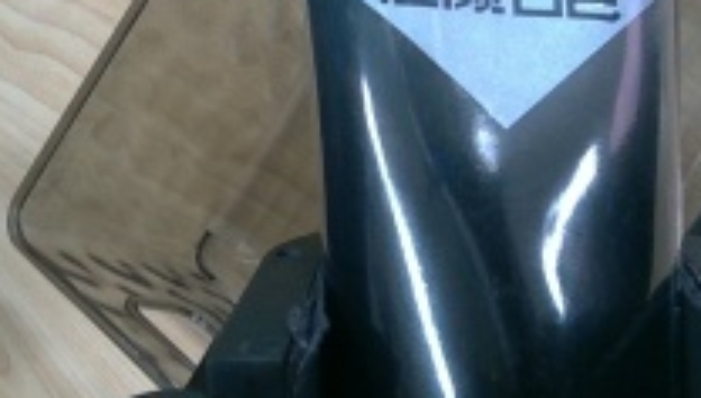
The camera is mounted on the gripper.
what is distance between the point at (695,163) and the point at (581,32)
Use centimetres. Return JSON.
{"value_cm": 14.5}

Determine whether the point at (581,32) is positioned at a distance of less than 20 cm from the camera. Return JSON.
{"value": true}

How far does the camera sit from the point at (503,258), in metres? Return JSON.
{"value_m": 0.073}

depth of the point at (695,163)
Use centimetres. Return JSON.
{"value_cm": 19.8}

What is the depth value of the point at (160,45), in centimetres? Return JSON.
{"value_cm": 22.0}

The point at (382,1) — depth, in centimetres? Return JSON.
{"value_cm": 7.4}

